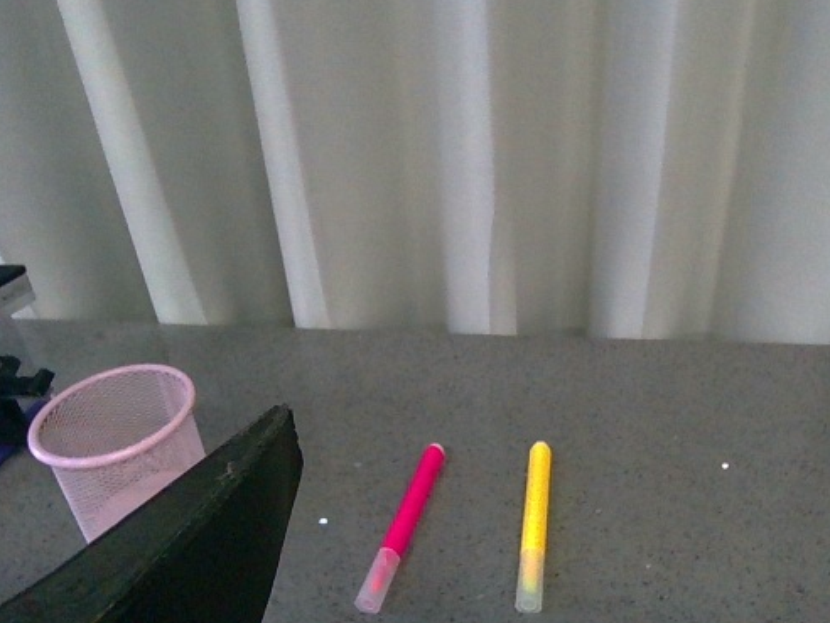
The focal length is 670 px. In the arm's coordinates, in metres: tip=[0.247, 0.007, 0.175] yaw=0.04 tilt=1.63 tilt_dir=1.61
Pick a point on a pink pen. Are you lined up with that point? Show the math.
Pink pen: at (404, 525)
Going straight down, the gripper lands: below the image
Gap right in the image ≈ -0.085 m
Gap up in the image ≈ 0.239 m
Image right, in the arm's axes = (cos(yaw), sin(yaw)) = (cos(0.04), sin(0.04)) = (0.999, 0.040)
Image up, in the arm's axes = (-sin(yaw), cos(yaw)) = (-0.040, 0.999)
Move = gap right × image right + gap up × image up = -0.085 × (0.999, 0.040) + 0.239 × (-0.040, 0.999) = (-0.094, 0.235) m
New position = tip + move = (0.247, 0.007) + (-0.094, 0.235) = (0.153, 0.242) m
Distance to move = √((-0.094)² + 0.235²) = 0.253 m
Lined up (within 0.02 m)? 0.253 ≥ 0.02, so no
